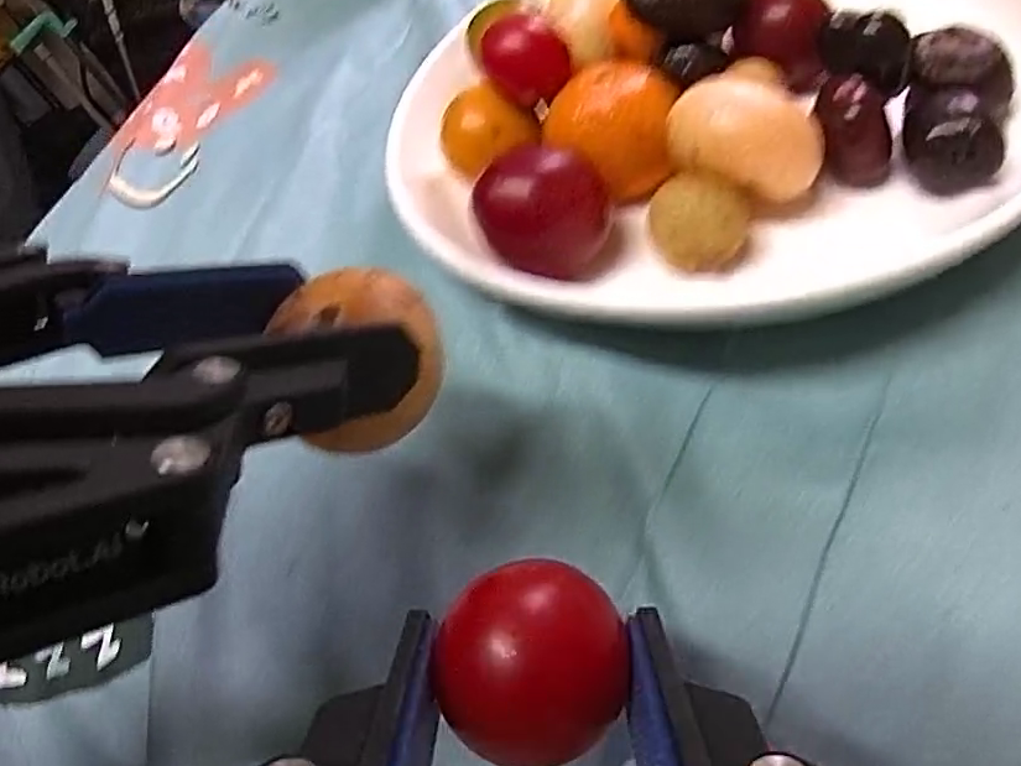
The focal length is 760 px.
Operator: Fingers open to 1 cm. Is the red round fruit at (530, 657) too wide for them?
Robot: Yep.
Operator: How does the red round fruit at (530, 657) compare with the red tomato at (522, 53) in distance from the camera? Answer farther or closer.
Robot: closer
Operator: Which way does the red tomato at (522, 53) have to go in the picture to reach the red round fruit at (530, 657)? Up or down?
Robot: down
